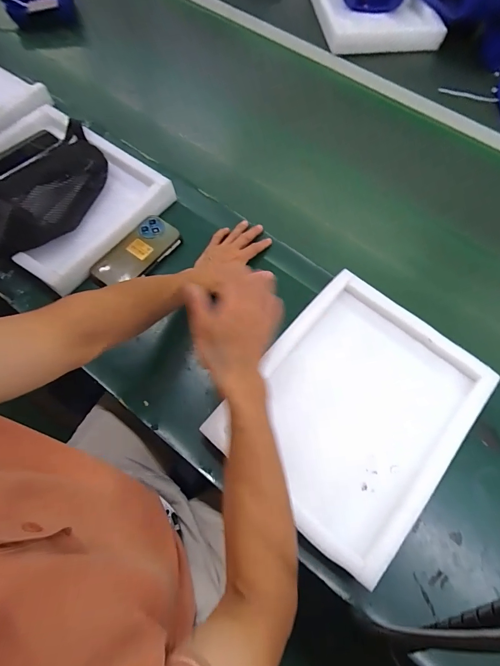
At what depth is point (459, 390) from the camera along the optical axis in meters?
0.517

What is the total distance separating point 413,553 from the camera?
0.463m

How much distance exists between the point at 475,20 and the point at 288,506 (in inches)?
48.43

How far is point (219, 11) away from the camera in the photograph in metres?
0.993

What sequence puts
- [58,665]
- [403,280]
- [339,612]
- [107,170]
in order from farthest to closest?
[339,612] > [403,280] > [107,170] > [58,665]

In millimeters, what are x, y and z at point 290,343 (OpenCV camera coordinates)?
(62, 17, 540)

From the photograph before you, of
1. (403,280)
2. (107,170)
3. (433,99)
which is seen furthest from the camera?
(433,99)

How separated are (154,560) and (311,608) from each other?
866 mm

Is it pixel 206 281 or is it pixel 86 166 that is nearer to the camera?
pixel 206 281

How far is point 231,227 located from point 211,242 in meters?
0.063

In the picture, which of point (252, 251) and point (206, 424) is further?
point (252, 251)

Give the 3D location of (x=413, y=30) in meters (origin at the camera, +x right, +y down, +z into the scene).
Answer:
(0.409, -0.756, 0.897)

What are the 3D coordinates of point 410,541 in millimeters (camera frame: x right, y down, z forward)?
(219, 285, 471)

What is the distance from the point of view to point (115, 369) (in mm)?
554

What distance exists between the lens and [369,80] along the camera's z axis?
34.87 inches

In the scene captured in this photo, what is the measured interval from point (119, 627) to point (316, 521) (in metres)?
0.271

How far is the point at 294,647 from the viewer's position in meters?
0.987

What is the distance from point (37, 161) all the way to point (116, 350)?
443 mm

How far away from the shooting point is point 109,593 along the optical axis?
0.278m

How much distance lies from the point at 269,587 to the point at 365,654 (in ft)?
3.116

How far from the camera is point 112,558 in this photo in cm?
31.4

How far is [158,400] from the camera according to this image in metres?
0.545

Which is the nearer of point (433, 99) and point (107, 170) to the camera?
point (107, 170)
